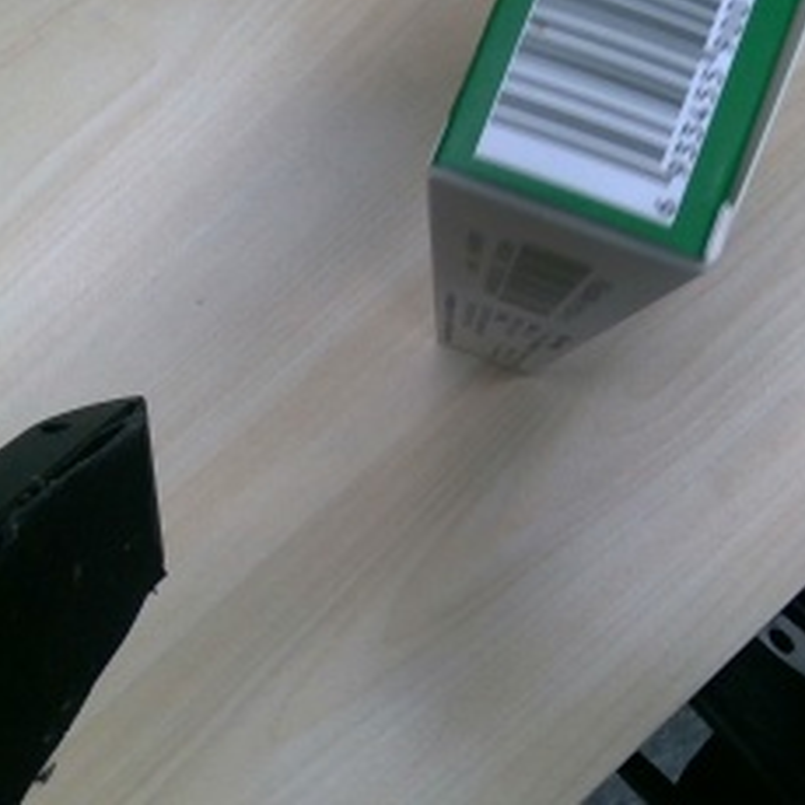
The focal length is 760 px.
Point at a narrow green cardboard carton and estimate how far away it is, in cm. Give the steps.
Location: (617, 99)
Edges: (463, 91), (741, 195)
Apparent size = sqrt((741 - 463)**2 + (195 - 91)**2) = 297 px
True size ~ 2.8 cm
Distance from the camera = focal length * true size / apparent size = 760 * 2.8 / 297 = 7.2 cm
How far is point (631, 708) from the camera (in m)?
0.205
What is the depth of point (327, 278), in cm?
21.0
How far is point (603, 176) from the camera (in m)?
0.069
